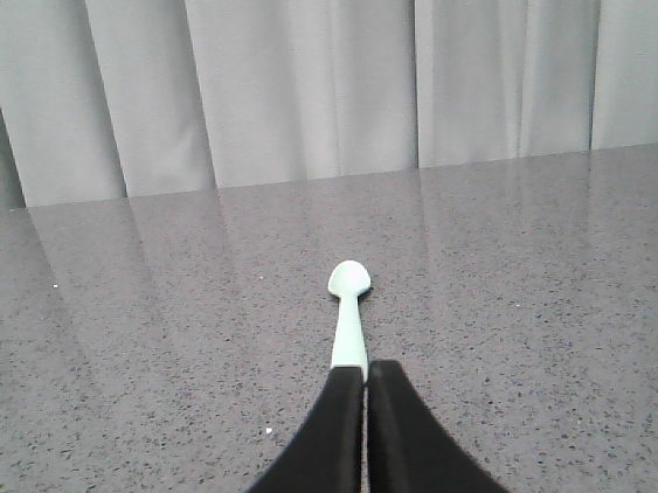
Find: distance between gripper tips and the small mint-green plastic spoon at <350, 313>. -> 26.7 cm
